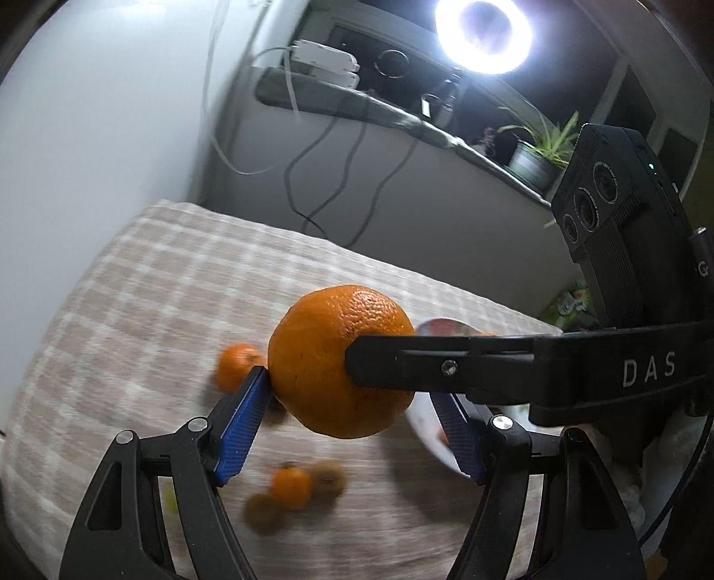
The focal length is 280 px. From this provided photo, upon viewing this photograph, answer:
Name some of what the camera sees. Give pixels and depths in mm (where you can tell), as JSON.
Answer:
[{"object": "potted plant", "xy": [540, 151], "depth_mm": 528}, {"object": "checked tablecloth", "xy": [147, 285], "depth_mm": 201}, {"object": "ring light", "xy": [483, 33]}]

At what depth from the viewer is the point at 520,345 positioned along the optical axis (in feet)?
0.199

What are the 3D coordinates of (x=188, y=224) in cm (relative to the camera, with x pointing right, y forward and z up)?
(-19.3, 27.4, 8.5)

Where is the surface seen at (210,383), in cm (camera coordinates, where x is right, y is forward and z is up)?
(-10.2, 17.4, -6.3)

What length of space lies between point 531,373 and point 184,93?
0.454m

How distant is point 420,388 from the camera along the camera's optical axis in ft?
0.258

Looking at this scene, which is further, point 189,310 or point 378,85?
point 378,85

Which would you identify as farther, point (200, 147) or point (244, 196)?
point (244, 196)

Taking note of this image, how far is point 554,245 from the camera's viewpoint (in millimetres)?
677

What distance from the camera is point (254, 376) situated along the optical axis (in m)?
0.104

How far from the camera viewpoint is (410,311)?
0.325 m

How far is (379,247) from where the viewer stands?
2.249 feet

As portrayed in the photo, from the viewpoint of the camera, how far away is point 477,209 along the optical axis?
60.3 cm

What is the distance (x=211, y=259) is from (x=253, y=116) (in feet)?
1.243

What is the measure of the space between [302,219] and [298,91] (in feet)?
0.937

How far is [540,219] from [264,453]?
0.817m

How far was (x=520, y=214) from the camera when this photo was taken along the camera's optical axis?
61.1 cm

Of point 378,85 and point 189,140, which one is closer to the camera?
point 189,140
